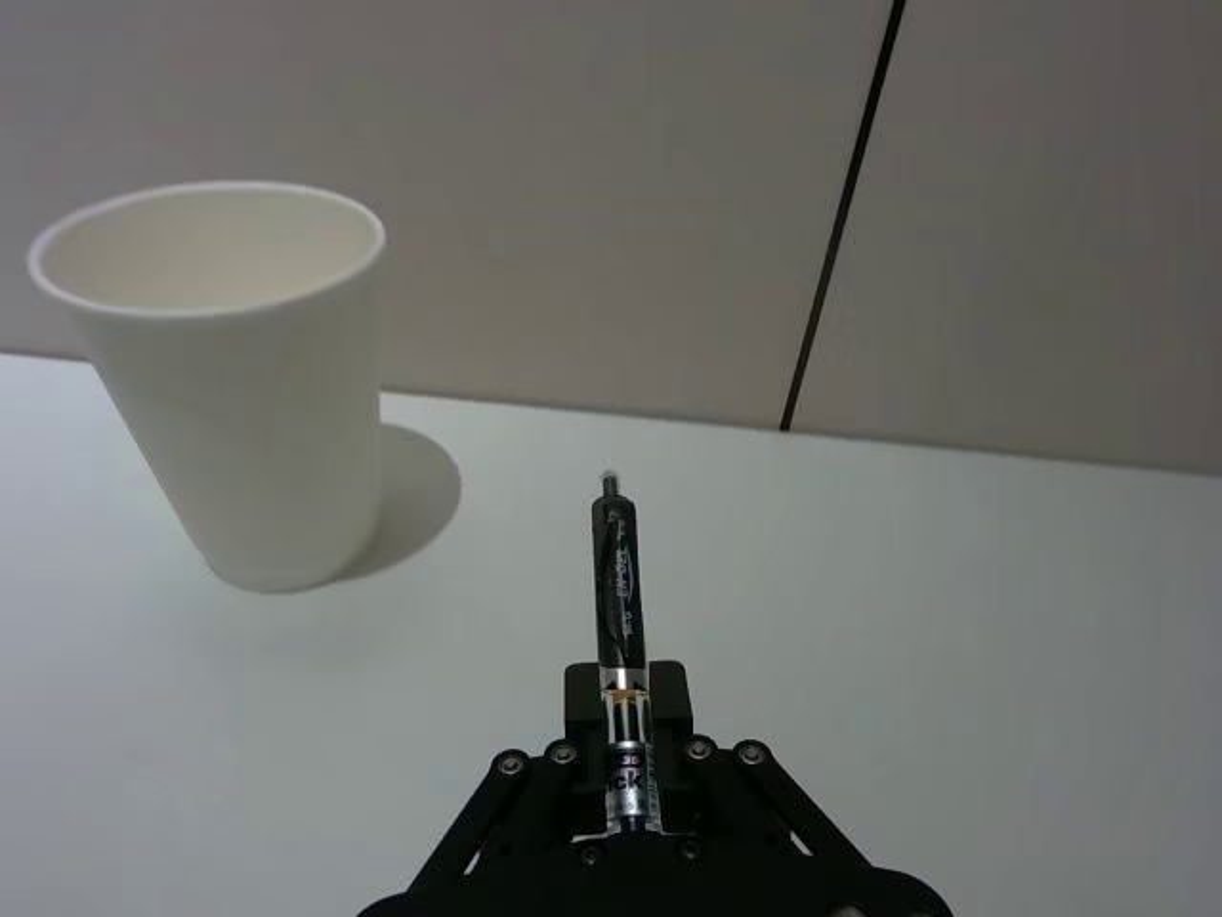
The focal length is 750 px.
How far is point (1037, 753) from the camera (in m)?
0.237
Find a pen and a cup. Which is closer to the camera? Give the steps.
Pen: pixel (617, 568), depth ~ 17.3 cm
Cup: pixel (281, 373), depth ~ 20.4 cm
Depths: 17.3 < 20.4
Closer to the camera: pen
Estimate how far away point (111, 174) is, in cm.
29.8
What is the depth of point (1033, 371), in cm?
31.3
